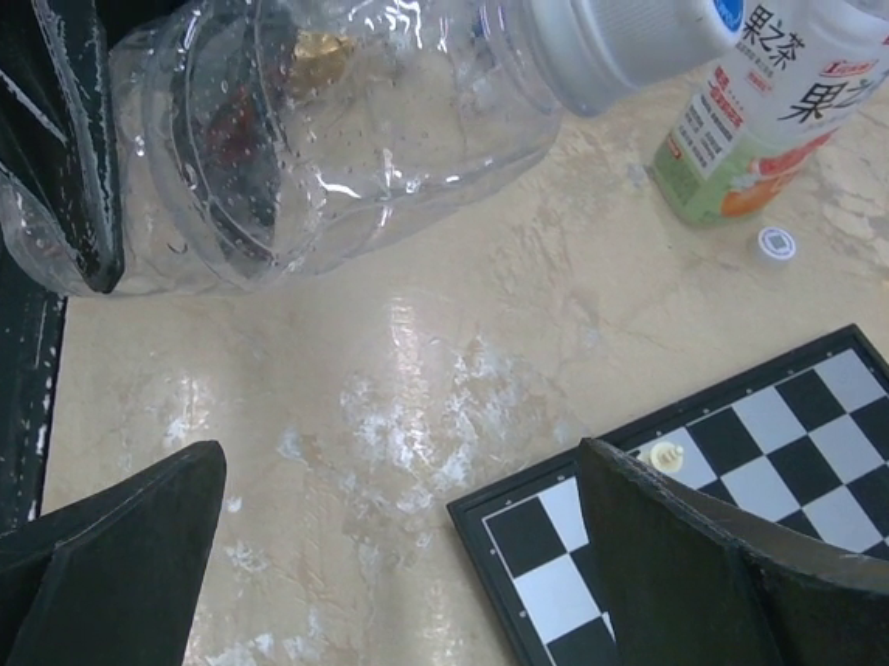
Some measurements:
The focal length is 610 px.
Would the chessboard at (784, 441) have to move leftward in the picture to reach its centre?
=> Yes
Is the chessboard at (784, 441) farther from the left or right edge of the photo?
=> Left
